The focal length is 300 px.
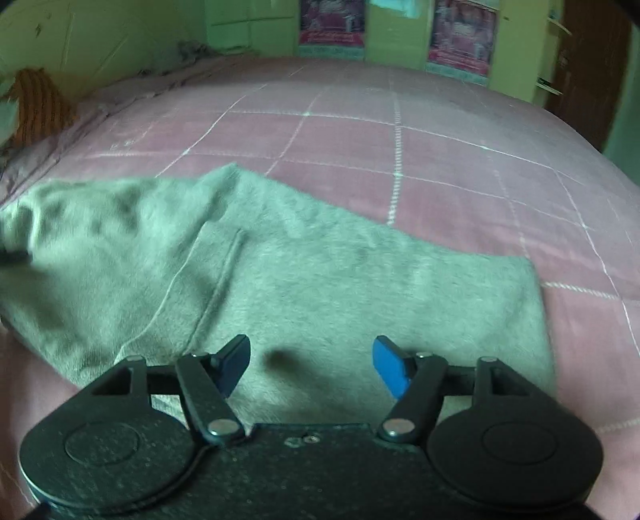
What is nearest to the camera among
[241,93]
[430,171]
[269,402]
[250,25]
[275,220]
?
[269,402]

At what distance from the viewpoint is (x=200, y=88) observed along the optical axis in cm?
71.9

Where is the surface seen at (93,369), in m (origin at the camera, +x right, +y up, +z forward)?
(-0.155, -0.067, 0.159)

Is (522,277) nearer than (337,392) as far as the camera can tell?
No

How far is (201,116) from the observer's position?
1.684 ft

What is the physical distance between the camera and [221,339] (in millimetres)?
191

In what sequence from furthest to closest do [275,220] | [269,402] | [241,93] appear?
[241,93]
[275,220]
[269,402]

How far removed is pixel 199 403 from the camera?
0.213 ft

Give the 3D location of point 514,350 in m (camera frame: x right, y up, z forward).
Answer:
(0.149, -0.058, 0.182)

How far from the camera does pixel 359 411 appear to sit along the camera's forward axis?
0.157 metres

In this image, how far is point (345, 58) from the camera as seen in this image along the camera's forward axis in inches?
58.77

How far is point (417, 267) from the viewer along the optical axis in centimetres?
23.7

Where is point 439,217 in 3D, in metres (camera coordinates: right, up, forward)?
(0.130, 0.058, 0.293)

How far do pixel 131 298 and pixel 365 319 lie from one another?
0.604ft

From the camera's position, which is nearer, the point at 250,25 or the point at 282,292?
the point at 282,292

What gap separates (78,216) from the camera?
0.269 metres

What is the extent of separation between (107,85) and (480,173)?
134.9cm

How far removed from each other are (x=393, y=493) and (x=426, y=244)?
0.238 meters

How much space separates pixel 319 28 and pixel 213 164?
1.673m

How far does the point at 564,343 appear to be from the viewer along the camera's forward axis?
184mm

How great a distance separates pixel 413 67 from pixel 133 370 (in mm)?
1990

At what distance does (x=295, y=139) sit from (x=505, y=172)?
332mm

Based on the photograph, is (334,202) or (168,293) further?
(334,202)
